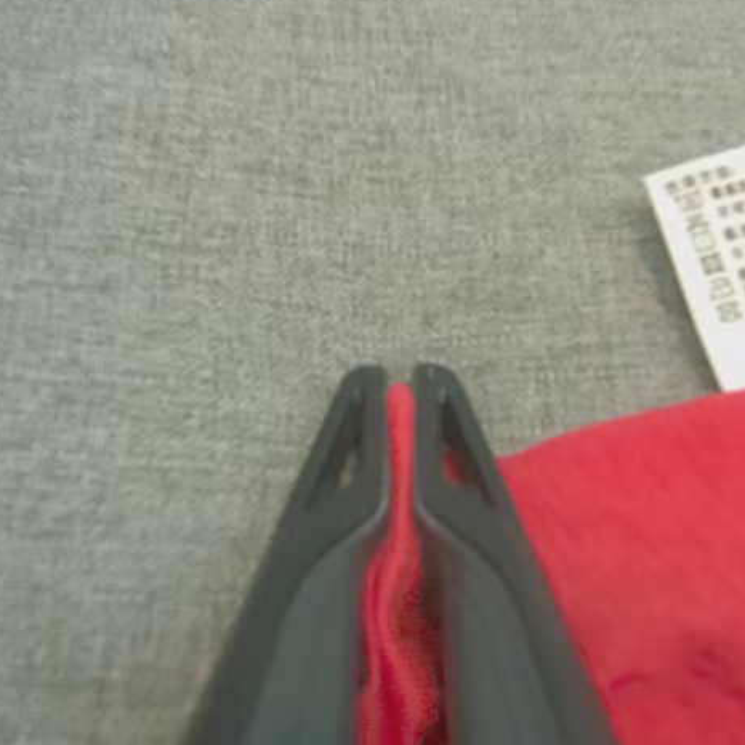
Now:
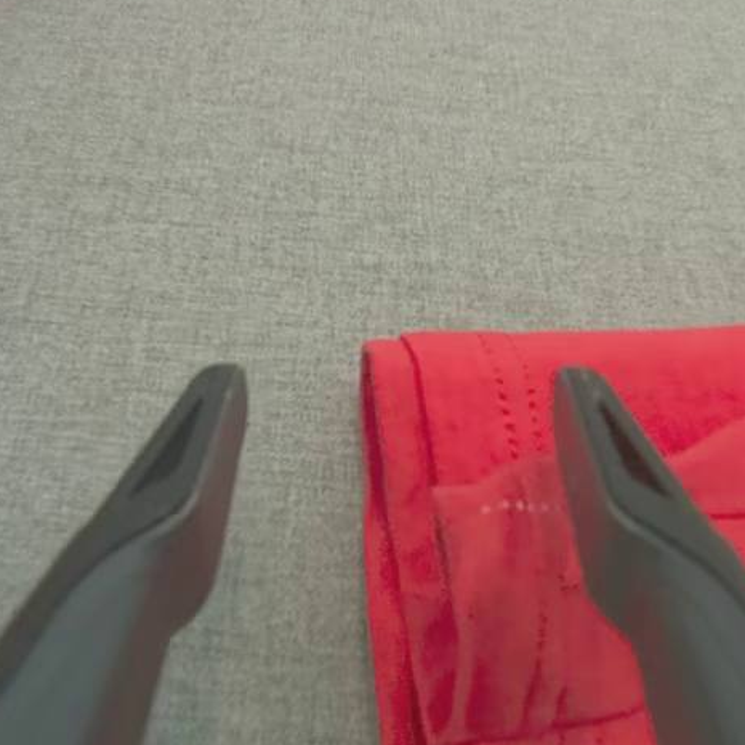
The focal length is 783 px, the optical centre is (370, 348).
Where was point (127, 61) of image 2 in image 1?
out of view
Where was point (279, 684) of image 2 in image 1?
out of view
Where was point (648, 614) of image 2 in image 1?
on the gripper
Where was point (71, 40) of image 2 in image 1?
out of view
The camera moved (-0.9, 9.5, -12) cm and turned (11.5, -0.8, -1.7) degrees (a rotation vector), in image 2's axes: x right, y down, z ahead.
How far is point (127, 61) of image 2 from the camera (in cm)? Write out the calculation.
Match in image 1: out of view, so can't triangulate
Depth by eye ≈ 20.6 cm
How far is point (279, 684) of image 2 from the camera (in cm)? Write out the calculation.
Match in image 1: out of view, so can't triangulate
Depth by eye ≈ 12.0 cm
